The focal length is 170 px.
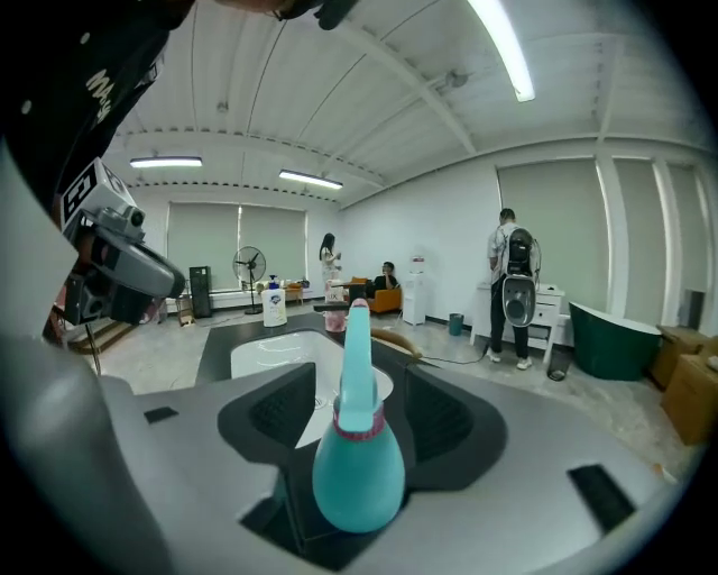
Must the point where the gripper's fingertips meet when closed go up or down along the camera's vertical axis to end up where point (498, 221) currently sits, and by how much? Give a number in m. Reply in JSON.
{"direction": "up", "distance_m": 0.946}

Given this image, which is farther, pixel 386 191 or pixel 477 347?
pixel 386 191

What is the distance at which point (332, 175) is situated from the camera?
313.1 centimetres

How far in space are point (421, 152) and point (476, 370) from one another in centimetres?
313.8

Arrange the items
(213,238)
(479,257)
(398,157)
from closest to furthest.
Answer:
(479,257), (398,157), (213,238)

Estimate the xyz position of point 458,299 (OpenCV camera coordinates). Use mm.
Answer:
(1576, 235, 2477)

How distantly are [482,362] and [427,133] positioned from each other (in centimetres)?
297.3

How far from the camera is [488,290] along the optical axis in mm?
1736

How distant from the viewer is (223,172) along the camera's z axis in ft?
7.763

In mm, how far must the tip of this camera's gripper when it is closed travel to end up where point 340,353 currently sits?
375

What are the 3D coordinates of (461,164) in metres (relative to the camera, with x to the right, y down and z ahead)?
(1.671, -1.968, 2.182)

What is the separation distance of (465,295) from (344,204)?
3.785 meters

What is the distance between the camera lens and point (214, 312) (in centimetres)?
314.2

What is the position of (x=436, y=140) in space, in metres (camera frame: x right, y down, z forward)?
(1.137, -2.114, 1.918)

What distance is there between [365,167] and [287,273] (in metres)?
3.153

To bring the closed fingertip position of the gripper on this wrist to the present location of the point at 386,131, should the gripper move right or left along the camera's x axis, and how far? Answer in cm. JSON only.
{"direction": "right", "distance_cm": 37.6}

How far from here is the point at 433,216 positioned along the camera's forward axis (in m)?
2.708

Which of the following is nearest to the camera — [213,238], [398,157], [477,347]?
[477,347]

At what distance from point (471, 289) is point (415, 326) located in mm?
1056

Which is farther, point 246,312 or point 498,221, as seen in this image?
point 246,312

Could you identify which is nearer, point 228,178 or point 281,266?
point 228,178

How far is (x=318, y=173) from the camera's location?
112.05 inches

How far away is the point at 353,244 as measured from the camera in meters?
4.460

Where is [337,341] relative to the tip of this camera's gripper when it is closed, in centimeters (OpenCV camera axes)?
(-6.2, 12.2, 39.2)

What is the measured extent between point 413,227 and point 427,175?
101.0 cm

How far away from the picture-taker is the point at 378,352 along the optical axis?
0.434m

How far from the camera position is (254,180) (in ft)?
9.587
